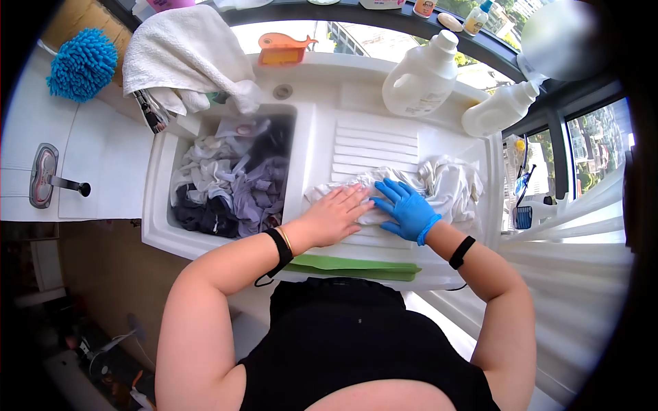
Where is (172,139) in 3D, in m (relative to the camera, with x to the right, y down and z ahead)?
(-0.516, -0.212, 0.591)

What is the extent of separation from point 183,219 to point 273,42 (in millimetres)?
606

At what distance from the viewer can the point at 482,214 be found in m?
0.51

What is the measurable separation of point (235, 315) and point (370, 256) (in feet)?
3.97

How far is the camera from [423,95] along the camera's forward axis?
40.8 centimetres

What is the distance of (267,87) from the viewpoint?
56.4 centimetres

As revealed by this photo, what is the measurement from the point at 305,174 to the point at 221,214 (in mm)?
304

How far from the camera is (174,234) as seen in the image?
1.847ft

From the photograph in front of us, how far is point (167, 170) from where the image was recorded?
59.0cm

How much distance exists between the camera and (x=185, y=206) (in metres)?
0.60

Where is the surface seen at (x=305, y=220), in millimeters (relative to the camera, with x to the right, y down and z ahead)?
(-25, 42, 417)

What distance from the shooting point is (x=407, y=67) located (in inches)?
14.18

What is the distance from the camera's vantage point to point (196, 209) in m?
0.60

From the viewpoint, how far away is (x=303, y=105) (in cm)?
54.3

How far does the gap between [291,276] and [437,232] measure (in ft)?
1.24

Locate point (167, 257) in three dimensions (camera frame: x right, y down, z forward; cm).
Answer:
(-133.7, 51.0, 146.7)

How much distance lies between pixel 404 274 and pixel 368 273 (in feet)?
0.34

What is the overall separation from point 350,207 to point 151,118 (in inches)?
17.76
